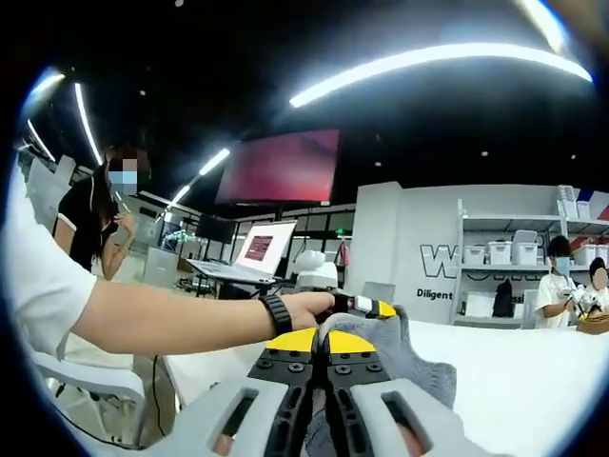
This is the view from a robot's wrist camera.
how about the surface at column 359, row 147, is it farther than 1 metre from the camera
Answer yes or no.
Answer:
Yes
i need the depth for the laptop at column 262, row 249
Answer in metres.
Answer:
0.81 metres
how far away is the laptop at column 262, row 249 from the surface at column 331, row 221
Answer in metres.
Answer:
3.60 metres
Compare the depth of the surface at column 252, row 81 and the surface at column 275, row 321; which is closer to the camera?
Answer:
The surface at column 275, row 321
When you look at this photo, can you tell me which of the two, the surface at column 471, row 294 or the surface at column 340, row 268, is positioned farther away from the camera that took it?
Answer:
The surface at column 340, row 268
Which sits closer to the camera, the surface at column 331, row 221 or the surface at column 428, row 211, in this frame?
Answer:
The surface at column 428, row 211
